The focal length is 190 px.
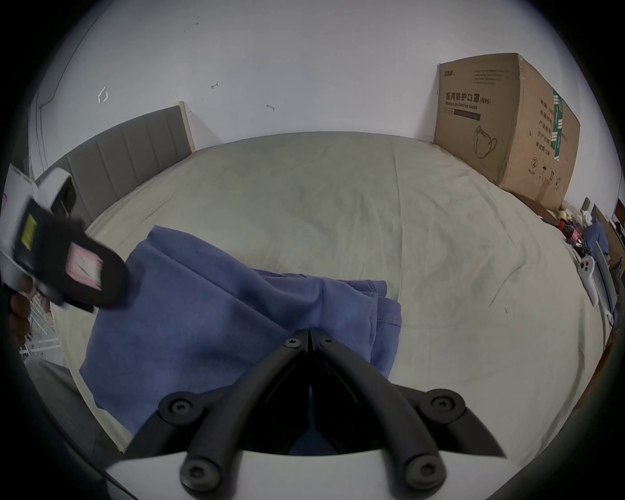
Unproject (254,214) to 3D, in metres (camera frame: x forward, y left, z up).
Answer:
(0.260, 0.086, 0.053)

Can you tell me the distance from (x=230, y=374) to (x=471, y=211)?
40.8 cm

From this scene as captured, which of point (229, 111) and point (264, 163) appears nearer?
point (264, 163)

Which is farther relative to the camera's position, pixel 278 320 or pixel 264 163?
pixel 264 163

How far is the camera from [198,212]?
0.28 meters

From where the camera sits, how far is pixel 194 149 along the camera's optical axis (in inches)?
38.64

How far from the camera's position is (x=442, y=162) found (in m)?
0.46

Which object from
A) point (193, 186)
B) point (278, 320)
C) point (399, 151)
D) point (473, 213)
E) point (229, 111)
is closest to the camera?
point (278, 320)

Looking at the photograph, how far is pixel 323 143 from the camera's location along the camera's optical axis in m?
0.60

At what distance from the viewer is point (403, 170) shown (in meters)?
0.38

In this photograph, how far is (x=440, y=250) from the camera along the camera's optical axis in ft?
0.61

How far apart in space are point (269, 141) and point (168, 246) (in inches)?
30.00

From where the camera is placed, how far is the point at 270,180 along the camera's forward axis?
0.35 m

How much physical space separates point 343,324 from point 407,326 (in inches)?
2.37

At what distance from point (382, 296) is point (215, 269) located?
134 millimetres

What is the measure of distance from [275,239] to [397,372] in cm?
18.3

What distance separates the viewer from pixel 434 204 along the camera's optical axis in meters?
0.26

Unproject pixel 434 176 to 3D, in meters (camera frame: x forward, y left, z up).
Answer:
(0.360, -0.293, 0.178)

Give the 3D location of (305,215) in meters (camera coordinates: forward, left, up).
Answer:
(0.249, 0.010, 0.049)

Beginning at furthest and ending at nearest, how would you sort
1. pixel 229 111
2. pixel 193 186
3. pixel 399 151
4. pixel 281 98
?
1. pixel 229 111
2. pixel 281 98
3. pixel 399 151
4. pixel 193 186

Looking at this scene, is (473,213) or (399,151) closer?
(473,213)

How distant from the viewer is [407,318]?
0.14 metres

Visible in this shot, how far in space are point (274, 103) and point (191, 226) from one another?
3.110 feet
